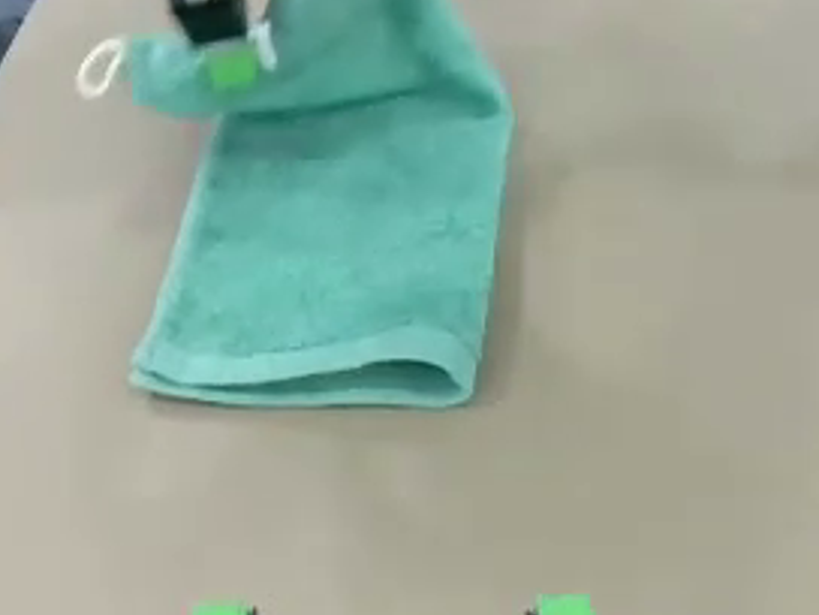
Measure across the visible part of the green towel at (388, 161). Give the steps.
True span ≈ 16.6 cm
Edge pixels: (203, 161), (504, 161)
Span in the image = 504 − 203 = 301 px
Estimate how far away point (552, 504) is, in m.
0.447
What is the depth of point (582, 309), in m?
0.502
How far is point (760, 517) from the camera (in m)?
0.429
